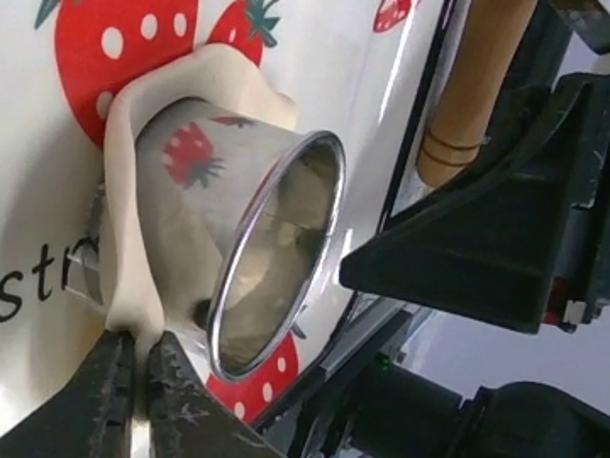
[request] Could you estimate how much farther the spot at 314,341 is from the camera than the spot at 261,136 in mm? A rough figure will do.
[reply] approx. 221 millimeters
[request] what is distance of the spot at 72,251 to the camera
Report lengths in mm. A rough figure will do.
[reply] approx. 155 millimeters
[request] Need to know the nearer one: the spot at 234,452 or the spot at 487,312.
[reply] the spot at 234,452
